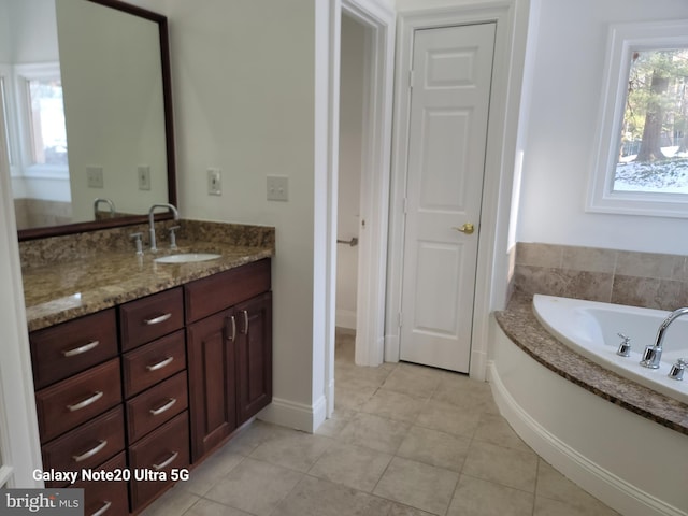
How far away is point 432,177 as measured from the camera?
115 inches

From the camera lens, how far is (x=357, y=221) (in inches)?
142

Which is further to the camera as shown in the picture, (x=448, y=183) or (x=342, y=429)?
(x=448, y=183)

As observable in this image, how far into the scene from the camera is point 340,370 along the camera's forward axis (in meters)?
3.06

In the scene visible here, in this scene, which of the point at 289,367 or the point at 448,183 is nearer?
the point at 289,367

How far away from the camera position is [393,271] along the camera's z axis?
309cm

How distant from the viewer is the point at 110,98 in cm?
213

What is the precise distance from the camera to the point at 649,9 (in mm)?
2719

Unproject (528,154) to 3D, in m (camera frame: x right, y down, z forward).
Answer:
(1.17, -0.66, 3.08)

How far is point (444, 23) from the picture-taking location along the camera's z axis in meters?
2.71

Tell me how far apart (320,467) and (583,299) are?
6.61 feet

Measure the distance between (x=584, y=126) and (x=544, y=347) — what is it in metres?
1.45

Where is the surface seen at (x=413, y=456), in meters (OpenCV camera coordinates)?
(0.31, 0.89, 2.19)

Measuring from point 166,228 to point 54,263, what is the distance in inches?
23.5

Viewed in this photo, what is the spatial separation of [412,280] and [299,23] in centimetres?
164

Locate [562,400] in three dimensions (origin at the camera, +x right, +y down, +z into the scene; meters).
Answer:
(0.96, 0.62, 2.13)

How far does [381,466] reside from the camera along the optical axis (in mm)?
2117

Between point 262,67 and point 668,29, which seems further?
point 668,29

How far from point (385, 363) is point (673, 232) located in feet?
6.22

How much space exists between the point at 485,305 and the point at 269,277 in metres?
1.34

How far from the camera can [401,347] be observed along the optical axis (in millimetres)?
3188
